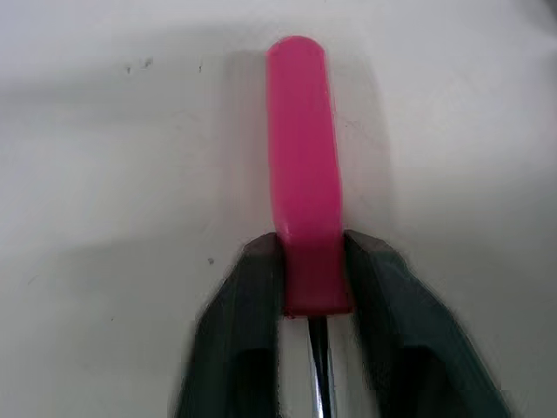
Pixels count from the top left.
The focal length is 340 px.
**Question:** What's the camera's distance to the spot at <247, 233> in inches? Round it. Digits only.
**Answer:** 4

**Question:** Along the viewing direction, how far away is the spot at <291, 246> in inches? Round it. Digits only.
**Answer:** 4

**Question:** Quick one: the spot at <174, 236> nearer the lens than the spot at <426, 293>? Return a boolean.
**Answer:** false

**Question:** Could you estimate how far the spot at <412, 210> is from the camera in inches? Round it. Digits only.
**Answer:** 4

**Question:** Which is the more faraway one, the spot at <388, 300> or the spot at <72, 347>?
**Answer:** spot at <72, 347>

